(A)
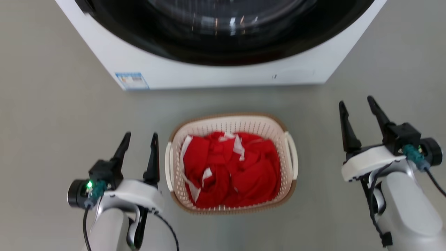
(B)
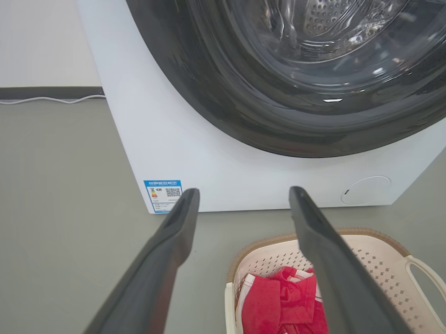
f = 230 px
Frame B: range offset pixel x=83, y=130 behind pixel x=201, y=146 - 30.2cm
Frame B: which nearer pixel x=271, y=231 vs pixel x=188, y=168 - Pixel x=188, y=168
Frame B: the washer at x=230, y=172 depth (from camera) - 39.2cm
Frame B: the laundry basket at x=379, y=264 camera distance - 33.4cm
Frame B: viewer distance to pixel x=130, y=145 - 35.4cm
